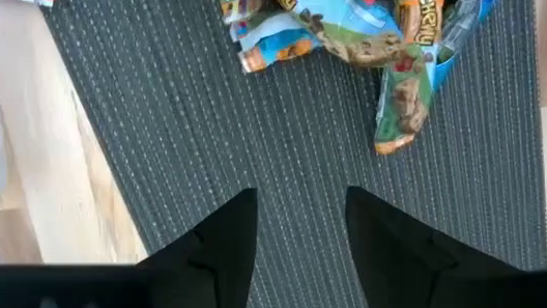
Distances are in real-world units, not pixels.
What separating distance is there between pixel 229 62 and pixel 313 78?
0.06 meters

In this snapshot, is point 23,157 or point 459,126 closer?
point 23,157

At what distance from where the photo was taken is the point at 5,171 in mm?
225

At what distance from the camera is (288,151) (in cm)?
26.0

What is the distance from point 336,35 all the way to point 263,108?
7.5cm

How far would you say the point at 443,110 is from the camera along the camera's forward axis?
0.908 feet

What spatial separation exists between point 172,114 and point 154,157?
0.03 m

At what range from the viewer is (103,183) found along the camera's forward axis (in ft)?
0.79

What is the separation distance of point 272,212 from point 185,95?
112mm

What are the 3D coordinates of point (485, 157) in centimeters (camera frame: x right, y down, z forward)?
(18.9, 0.3, 29.7)

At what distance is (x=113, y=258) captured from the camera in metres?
0.26

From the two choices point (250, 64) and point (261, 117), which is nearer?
point (250, 64)

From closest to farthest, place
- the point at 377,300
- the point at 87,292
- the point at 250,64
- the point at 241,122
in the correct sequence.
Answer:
the point at 87,292, the point at 377,300, the point at 250,64, the point at 241,122

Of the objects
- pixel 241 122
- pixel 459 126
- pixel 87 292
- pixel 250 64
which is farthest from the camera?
pixel 459 126

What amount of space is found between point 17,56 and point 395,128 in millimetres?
261

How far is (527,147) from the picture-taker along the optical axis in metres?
0.30

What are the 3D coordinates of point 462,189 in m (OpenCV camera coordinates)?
(0.170, 0.032, 0.301)

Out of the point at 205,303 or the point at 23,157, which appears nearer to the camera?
the point at 205,303

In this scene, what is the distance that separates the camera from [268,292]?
289 millimetres

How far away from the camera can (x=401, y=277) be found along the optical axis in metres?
0.07

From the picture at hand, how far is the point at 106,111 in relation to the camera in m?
0.23

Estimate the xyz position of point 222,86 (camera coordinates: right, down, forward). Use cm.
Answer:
(-3.7, -4.8, 23.9)

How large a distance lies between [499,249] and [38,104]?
413mm
